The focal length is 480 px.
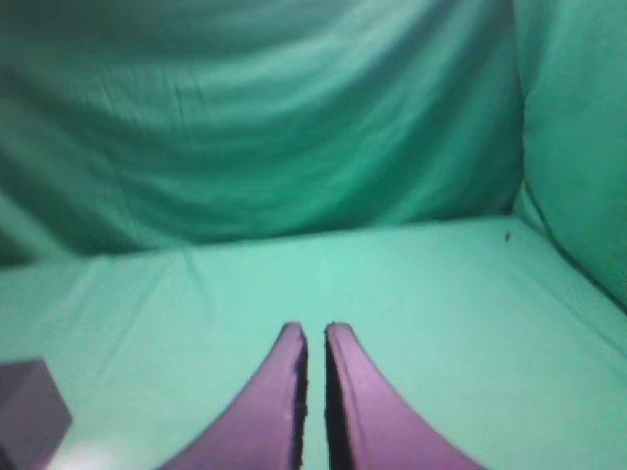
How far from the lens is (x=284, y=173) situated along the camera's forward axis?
721mm

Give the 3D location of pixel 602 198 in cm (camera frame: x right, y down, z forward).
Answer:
(29.0, -1.9, 48.9)

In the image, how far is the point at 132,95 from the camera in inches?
26.65

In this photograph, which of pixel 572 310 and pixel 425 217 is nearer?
pixel 572 310

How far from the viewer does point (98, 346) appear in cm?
56.3

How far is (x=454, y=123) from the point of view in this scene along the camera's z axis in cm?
67.4

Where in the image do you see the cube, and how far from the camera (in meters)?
(29,412), 0.396 meters

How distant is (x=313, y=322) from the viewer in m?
0.543

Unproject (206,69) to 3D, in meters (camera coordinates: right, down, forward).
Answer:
(-0.148, -0.200, 0.651)

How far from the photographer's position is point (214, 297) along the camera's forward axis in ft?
2.055

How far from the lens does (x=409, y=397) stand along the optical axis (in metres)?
0.423

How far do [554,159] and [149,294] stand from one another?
548mm

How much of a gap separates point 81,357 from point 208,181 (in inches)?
11.93

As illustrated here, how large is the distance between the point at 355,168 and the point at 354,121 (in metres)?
0.071

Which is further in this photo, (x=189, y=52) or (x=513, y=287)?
(x=189, y=52)

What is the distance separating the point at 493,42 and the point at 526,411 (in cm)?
45.1

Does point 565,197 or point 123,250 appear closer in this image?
point 565,197

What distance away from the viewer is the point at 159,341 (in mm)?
553
